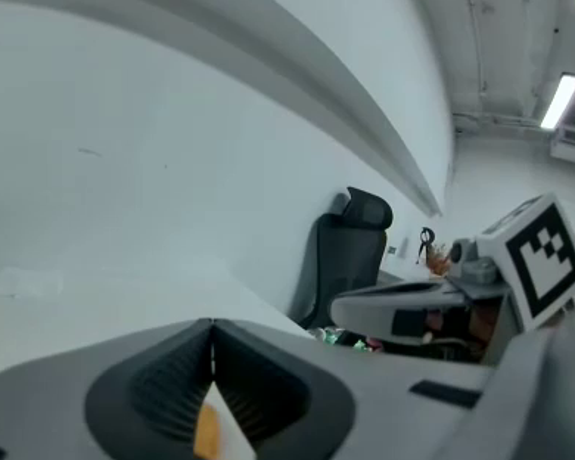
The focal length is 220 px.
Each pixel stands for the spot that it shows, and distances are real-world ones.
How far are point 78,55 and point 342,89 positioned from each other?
0.830 m

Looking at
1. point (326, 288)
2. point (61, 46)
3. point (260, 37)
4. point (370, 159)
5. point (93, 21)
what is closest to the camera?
point (61, 46)

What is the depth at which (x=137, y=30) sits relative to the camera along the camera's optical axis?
0.966ft

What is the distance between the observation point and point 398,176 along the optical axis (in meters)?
1.733

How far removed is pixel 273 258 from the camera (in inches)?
33.01

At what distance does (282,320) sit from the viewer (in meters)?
0.525

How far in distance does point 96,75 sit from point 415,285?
1.990 ft

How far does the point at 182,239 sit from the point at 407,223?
235.0cm

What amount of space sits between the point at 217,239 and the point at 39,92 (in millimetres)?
569

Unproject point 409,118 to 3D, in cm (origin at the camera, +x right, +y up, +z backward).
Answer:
(72.9, 60.7, -119.5)

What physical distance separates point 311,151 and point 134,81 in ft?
2.104

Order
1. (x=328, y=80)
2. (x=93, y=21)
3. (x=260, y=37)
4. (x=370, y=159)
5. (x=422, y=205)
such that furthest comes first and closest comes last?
1. (x=422, y=205)
2. (x=370, y=159)
3. (x=328, y=80)
4. (x=260, y=37)
5. (x=93, y=21)

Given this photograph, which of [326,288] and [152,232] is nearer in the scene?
[152,232]

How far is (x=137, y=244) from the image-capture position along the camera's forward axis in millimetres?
444

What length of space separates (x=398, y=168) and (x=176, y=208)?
1687mm

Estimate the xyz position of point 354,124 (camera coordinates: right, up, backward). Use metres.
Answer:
(0.341, 0.491, -1.030)

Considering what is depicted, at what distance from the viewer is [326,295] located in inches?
39.41

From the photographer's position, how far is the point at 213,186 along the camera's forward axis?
55.9 centimetres

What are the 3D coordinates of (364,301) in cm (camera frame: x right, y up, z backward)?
(6.4, -5.8, -18.6)

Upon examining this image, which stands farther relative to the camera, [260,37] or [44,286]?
[260,37]

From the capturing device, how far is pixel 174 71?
1.277ft

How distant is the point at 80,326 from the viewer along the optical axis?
9.53 inches

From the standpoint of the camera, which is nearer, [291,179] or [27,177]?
[27,177]
